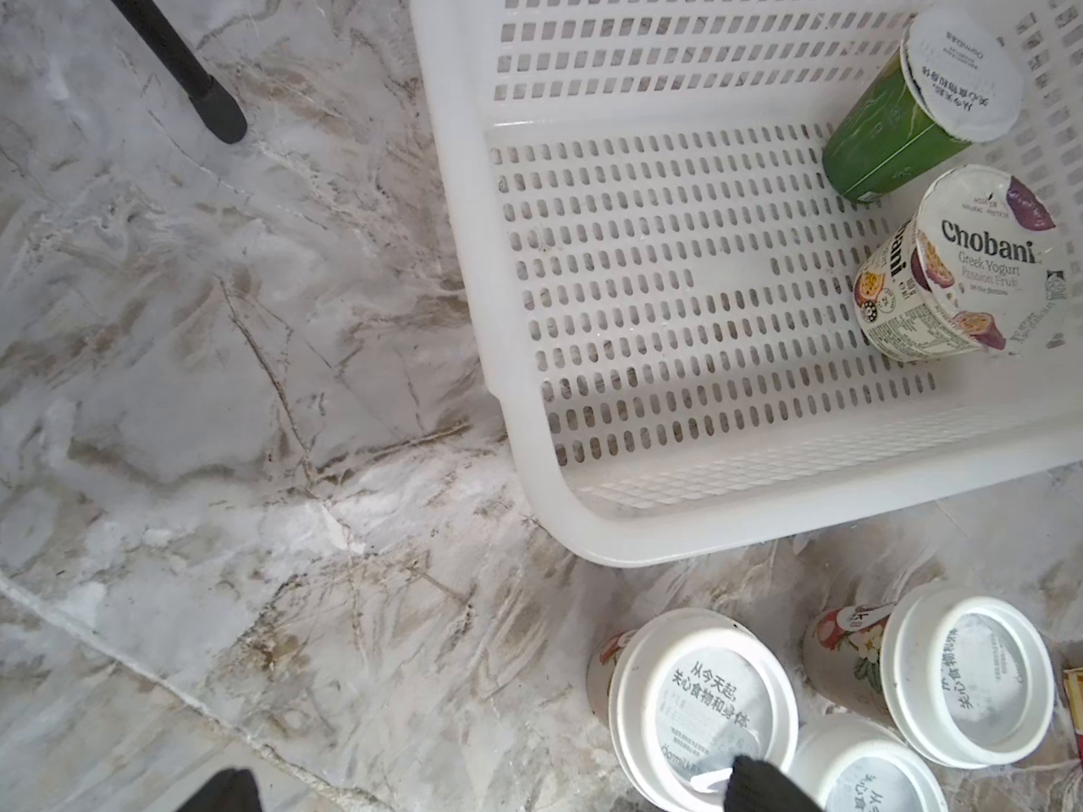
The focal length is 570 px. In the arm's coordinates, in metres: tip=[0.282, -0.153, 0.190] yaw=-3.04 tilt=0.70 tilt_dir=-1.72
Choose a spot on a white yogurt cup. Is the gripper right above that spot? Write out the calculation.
White yogurt cup: pixel (687, 685)
Going straight down, the gripper lands at: (419, 665)
Offset right in the picture: about 0.095 m
Offset up in the picture: about -0.003 m
Picture right, in the arm's axes = (cos(yaw), sin(yaw)) = (cos(-3.04), sin(-3.04)) = (-0.995, -0.101)
Picture up, in the arm's axes = (-sin(yaw), cos(yaw)) = (0.101, -0.995)
Move = offset right * picture right + offset up * picture up = 0.095 * (-0.995, -0.101) + (-0.003) * (0.101, -0.995) = (-0.095, -0.007) m
Target = tip + move = (0.282, -0.153) + (-0.095, -0.007) = (0.187, -0.160) m
Length of the move = sqrt((-0.095)^2 + (-0.007)^2) = 0.095 m
Lined up (within 0.02 m)? 0.095 >= 0.02, so no
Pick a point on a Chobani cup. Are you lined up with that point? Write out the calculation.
Chobani cup: pixel (942, 99)
Going straight down, the gripper lands at: (419, 665)
Offset right in the picture: about 0.236 m
Offset up in the picture: about 0.246 m
Picture right, in the arm's axes = (cos(yaw), sin(yaw)) = (cos(-3.04), sin(-3.04)) = (-0.995, -0.101)
Picture up, in the arm's axes = (-sin(yaw), cos(yaw)) = (0.101, -0.995)
Move = offset right * picture right + offset up * picture up = 0.236 * (-0.995, -0.101) + 0.246 * (0.101, -0.995) = (-0.210, -0.269) m
Target = tip + move = (0.282, -0.153) + (-0.210, -0.269) = (0.072, -0.422) m
Length of the move = sqrt((-0.210)^2 + (-0.269)^2) = 0.341 m
Lined up (within 0.02 m)? 0.341 >= 0.02, so no
